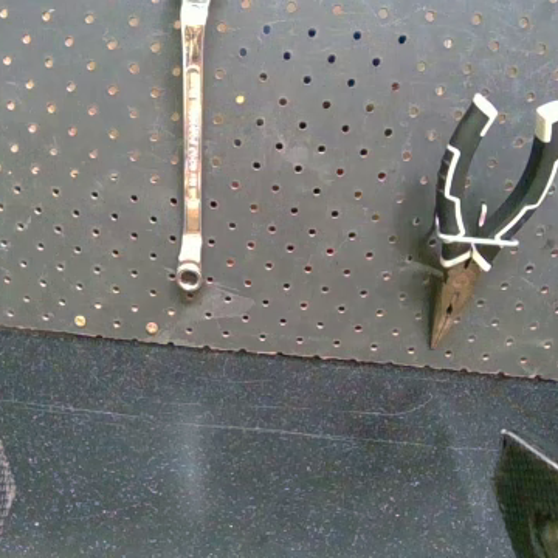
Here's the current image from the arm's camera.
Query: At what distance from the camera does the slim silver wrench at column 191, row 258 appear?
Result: 32.9 cm
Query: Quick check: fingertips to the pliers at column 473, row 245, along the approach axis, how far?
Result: 20.3 cm
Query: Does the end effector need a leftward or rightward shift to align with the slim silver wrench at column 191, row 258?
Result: left
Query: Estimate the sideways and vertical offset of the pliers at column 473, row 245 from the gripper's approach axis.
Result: 12.0 cm to the right and 3.6 cm down
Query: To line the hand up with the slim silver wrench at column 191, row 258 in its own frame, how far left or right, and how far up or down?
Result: 4.7 cm to the left and 6.0 cm down
